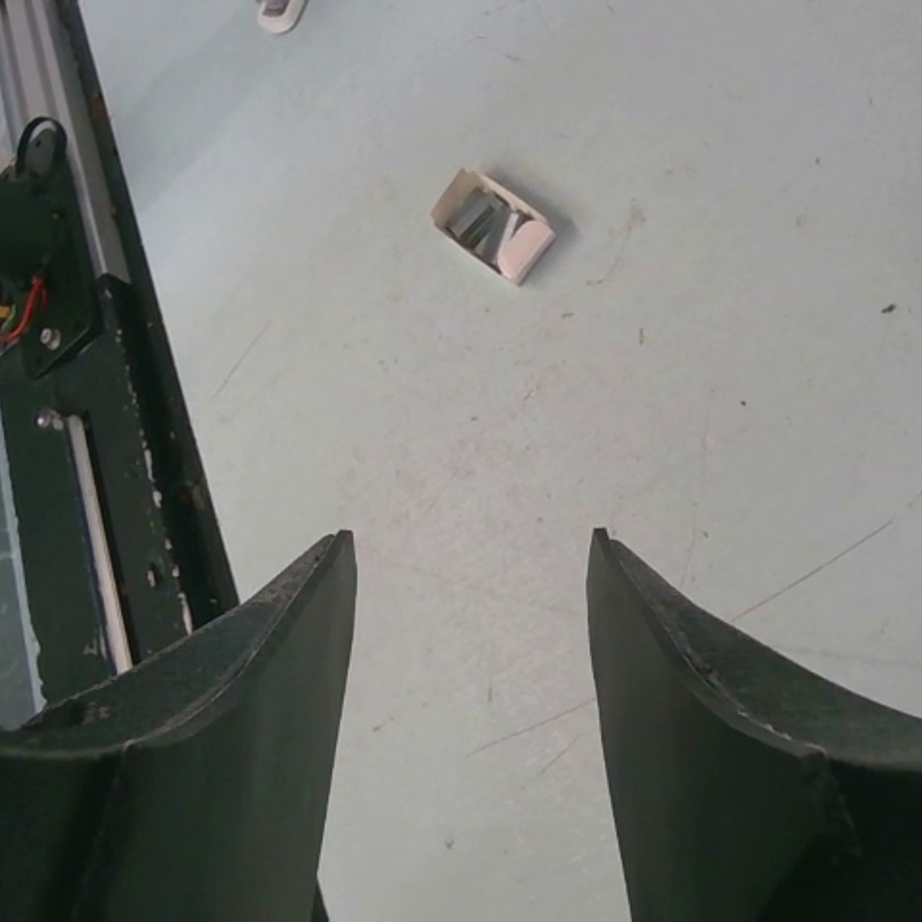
Prompt: In this picture, the open white tray near (494, 221) is left of the gripper or right?
Response: Right.

Prompt: What advance is still needed to bring the fingertips level with the open white tray near (494, 221) in cm?
Response: Looks like 25.7cm.

